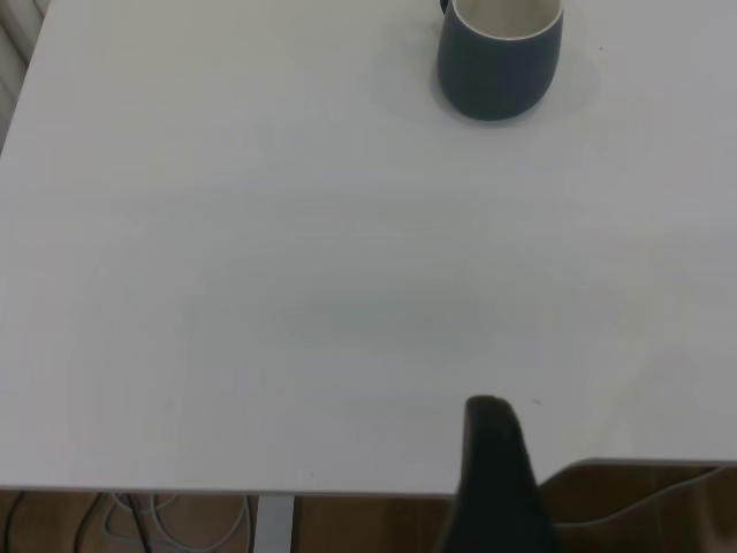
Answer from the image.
1. How far off is the grey cup @ column 500, row 57 from the point at column 488, row 17?
6.9 centimeters
2. please estimate depth for the grey cup @ column 500, row 57
48.5 centimeters
3. Between the point at column 492, row 389 and the point at column 12, row 248, how far is it?
34.9 centimeters
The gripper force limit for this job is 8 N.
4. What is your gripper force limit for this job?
8 N.
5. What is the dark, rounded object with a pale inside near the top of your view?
A mug.
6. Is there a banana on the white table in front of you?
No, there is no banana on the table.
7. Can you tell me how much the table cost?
I can't tell its price.
8. Which is further off, the point at column 613, row 501 or the point at column 80, row 335?
the point at column 613, row 501
